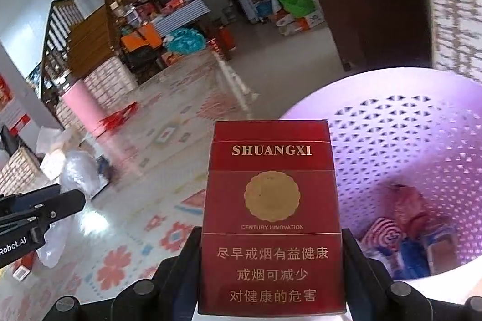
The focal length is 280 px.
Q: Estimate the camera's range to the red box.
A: 3.9 inches
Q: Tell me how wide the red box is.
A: 2.0 inches
